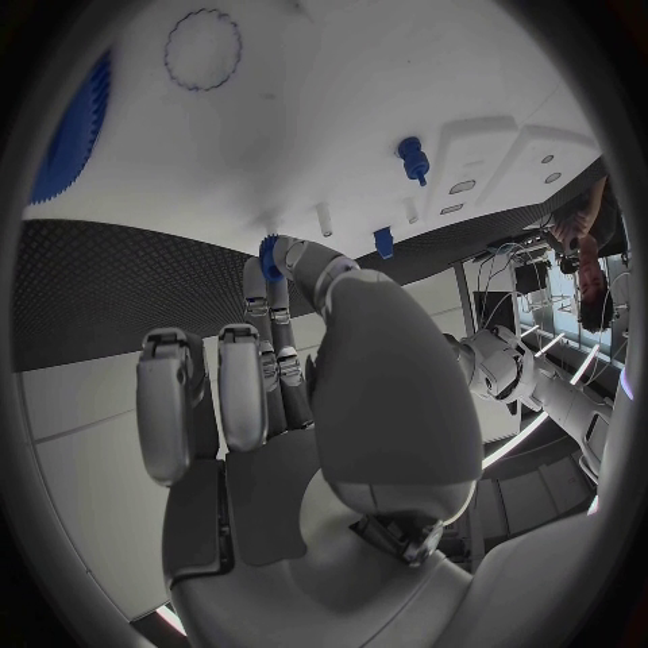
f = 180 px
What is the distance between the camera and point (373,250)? approx. 24.6cm
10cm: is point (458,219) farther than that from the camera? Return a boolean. true
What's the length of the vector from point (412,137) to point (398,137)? approx. 0.9cm
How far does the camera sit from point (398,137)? approx. 7.3cm
